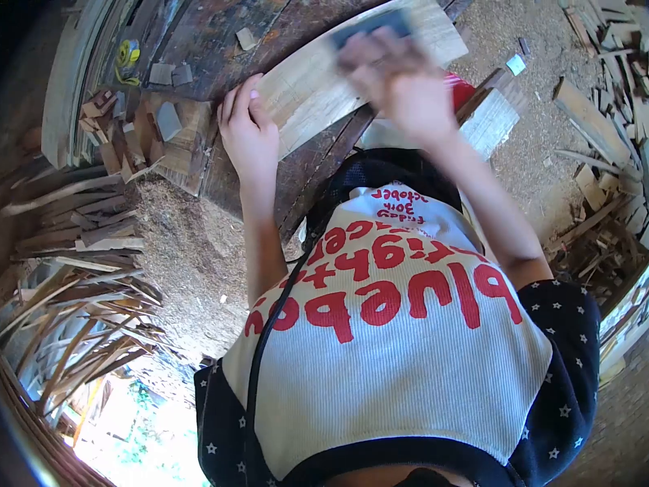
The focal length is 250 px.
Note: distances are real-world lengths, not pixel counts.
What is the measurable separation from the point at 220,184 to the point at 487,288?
1.224 feet

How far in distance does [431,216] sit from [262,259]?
0.22m

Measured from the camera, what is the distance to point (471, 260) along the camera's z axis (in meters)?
0.15

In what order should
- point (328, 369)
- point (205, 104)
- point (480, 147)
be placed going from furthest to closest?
point (480, 147), point (205, 104), point (328, 369)

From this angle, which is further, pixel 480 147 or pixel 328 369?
pixel 480 147

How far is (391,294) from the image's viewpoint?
6.15 inches

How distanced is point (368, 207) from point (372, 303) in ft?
0.55

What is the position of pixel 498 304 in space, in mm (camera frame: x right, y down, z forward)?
(112, 40, 129)

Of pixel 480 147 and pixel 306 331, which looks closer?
pixel 306 331

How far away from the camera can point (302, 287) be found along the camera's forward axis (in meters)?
0.19

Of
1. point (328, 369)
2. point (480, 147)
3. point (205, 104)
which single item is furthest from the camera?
point (480, 147)

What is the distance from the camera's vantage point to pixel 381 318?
150mm

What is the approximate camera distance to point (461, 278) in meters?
0.14

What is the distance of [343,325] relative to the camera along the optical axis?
6.11 inches

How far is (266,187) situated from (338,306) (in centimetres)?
17.2

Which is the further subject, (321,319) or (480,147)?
(480,147)

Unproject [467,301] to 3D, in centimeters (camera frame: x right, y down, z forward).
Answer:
(9.1, 3.7, 13.6)

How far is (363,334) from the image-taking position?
149 millimetres

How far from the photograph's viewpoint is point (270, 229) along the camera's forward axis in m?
0.30

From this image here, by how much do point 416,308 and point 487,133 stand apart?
2.081ft

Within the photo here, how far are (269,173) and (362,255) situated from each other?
0.492 ft

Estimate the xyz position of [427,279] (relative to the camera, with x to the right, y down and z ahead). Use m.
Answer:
(0.068, 0.024, 0.153)

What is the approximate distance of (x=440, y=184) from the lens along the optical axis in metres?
0.34
